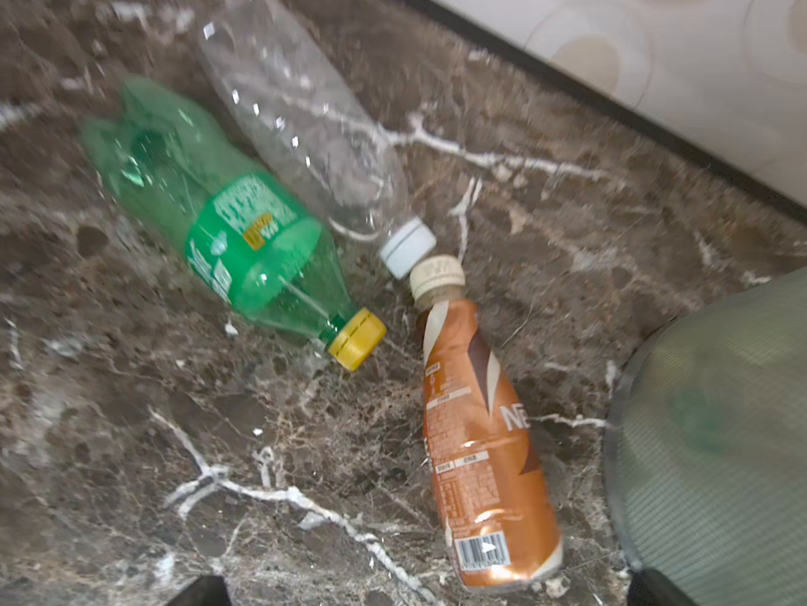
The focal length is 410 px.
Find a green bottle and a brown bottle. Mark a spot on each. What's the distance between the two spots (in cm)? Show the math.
Green bottle: pixel (177, 174), depth ≈ 18.6 cm
Brown bottle: pixel (504, 538), depth ≈ 19.0 cm
Difference across the image ≈ 21.5 cm
Depth difference = 19.0 - 18.6 = 0.4 cm
Distance = √(difference across the image² + depth difference²) = √(21.5² + 0.4²) = 21.5 cm
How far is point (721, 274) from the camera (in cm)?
31.7
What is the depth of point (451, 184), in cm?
27.7
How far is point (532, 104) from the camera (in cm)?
30.0
